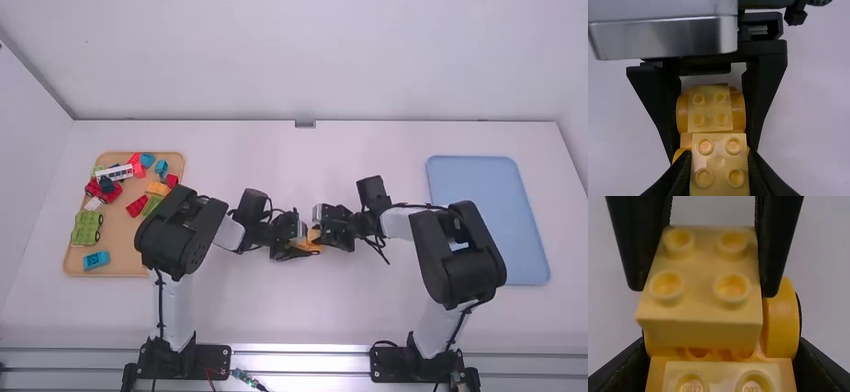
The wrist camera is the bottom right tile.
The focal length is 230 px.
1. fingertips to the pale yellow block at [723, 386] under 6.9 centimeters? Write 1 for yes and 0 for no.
1
